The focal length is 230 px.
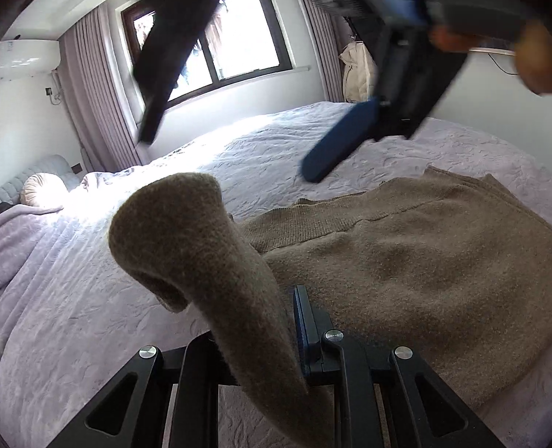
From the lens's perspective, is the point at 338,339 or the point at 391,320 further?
the point at 391,320

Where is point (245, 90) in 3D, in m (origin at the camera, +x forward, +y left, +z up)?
(1.658, 0.258, 1.136)

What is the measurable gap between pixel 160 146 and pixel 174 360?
6.857 ft

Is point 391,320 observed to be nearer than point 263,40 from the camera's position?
Yes

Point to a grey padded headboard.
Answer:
(21, 182)

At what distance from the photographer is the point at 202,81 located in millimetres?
1705

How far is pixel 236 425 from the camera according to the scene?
97 mm

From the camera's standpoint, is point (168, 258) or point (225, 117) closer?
point (168, 258)

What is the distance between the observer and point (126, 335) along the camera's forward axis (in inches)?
7.81

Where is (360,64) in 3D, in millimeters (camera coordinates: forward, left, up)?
(1338, -649, 1249)

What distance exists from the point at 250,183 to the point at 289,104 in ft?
5.357

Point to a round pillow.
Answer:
[41,195]

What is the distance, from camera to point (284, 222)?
11.04 inches

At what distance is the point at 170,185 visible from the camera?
57 millimetres

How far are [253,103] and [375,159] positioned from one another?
5.453ft

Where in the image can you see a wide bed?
(73,314)

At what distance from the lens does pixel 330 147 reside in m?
0.096

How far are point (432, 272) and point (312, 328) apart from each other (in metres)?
0.125

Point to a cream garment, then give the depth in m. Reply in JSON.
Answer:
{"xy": [358, 72], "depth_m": 1.388}

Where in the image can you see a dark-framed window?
(234, 47)

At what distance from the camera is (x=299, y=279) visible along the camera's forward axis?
185mm

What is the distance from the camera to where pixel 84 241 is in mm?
533

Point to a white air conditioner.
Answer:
(23, 61)
